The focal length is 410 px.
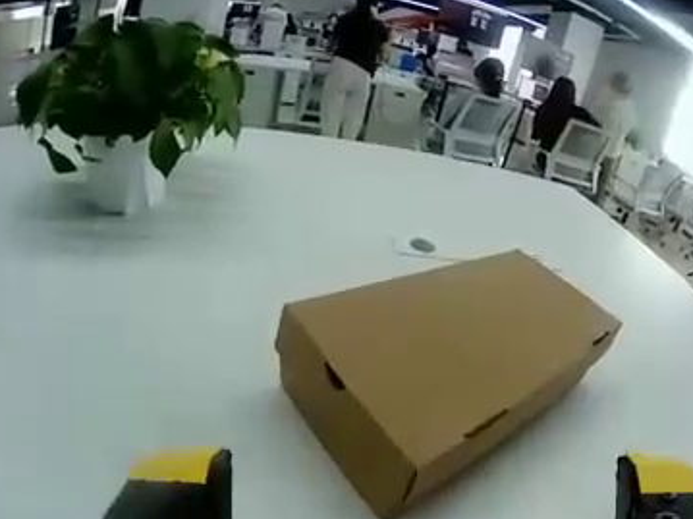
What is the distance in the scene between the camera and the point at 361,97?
8.771 ft

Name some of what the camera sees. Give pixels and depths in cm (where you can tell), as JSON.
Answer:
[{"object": "closed brown cardboard shoe box", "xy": [446, 369], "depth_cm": 26.4}, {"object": "potted green plant", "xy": [130, 114], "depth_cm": 44.7}, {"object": "small round disc", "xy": [419, 245], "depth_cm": 61.3}, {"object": "large white table", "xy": [2, 365]}]

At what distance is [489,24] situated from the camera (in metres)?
2.708

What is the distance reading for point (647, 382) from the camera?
0.394 meters

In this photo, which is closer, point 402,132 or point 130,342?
point 130,342

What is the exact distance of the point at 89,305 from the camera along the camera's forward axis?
383 millimetres

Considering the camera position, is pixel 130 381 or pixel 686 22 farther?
pixel 686 22

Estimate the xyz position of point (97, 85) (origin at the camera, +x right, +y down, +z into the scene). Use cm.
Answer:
(-32.2, -21.1, 40.6)

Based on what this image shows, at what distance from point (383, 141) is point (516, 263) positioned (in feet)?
9.039

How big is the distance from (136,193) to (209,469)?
55.8 cm

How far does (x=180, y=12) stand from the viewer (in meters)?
4.117

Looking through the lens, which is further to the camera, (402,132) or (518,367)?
(402,132)

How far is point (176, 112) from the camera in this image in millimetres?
493

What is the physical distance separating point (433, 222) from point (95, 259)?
542 mm

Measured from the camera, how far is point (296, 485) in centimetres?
26.4

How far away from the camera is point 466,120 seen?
249.4 cm

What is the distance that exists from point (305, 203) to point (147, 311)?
0.351m

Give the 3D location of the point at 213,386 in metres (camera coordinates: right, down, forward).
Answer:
(-0.119, 0.108, 0.331)
